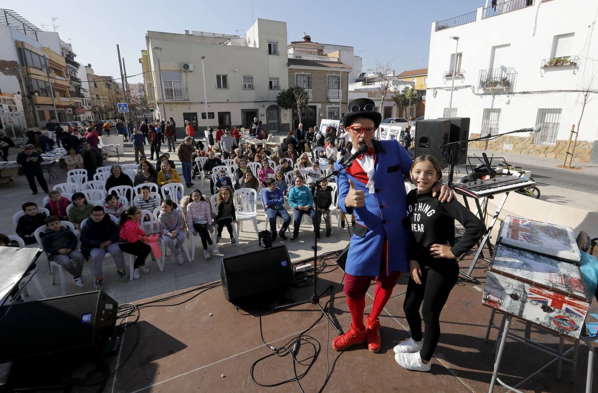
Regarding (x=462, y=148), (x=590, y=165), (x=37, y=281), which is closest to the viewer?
(x=37, y=281)

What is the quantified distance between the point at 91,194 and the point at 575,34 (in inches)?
645

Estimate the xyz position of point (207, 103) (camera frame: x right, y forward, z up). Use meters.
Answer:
(-6.78, 22.42, 6.84)

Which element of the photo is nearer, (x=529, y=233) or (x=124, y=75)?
(x=529, y=233)

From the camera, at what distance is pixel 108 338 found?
2.62 metres

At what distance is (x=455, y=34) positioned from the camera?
622 inches

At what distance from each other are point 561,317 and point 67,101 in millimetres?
44980

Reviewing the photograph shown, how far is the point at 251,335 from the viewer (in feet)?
8.91

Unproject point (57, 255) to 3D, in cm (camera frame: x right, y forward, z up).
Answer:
(-296, 372, -72)

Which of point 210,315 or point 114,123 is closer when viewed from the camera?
point 210,315

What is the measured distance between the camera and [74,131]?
1462 centimetres

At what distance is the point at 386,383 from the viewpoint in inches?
84.7

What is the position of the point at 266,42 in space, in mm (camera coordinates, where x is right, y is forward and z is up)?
(-2509, 23781, 12035)

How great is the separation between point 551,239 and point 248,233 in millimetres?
4291

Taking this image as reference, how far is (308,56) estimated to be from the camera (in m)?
27.6

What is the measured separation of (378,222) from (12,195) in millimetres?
10259

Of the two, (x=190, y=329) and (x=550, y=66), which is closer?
(x=190, y=329)

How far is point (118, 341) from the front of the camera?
2.66 metres

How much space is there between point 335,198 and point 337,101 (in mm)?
22585

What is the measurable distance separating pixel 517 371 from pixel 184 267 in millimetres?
3787

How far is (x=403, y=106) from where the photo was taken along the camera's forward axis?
30938mm

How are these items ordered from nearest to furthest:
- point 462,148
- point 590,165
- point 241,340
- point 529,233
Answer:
point 529,233 < point 241,340 < point 462,148 < point 590,165

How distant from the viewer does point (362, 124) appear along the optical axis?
6.73ft
